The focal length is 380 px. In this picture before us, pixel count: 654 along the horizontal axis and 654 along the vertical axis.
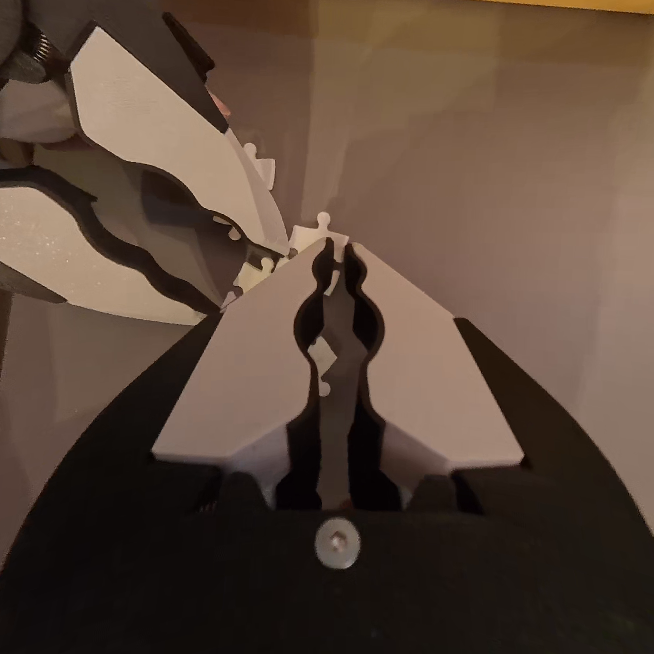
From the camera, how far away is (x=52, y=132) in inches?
4.43

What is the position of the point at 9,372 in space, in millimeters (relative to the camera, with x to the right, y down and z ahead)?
(-172, 22, 217)

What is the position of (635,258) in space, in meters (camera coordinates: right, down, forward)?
(0.107, -0.025, 0.128)

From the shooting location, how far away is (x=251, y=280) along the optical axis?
16.8cm

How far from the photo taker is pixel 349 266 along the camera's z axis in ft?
0.42

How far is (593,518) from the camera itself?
0.06 metres

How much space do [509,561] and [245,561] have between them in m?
0.03

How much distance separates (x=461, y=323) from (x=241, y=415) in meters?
0.06

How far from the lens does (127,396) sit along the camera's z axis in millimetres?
77

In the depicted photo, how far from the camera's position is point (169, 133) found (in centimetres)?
11.1

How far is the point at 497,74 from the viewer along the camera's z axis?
5.24 inches

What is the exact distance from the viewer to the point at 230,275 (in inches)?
6.84

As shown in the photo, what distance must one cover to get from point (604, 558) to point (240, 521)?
0.163 ft

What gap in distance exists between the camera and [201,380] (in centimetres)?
8.0

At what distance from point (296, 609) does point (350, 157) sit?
14.8cm

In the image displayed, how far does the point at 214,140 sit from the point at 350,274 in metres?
0.06

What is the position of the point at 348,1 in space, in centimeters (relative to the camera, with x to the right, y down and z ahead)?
(0.9, -13.9, 14.5)
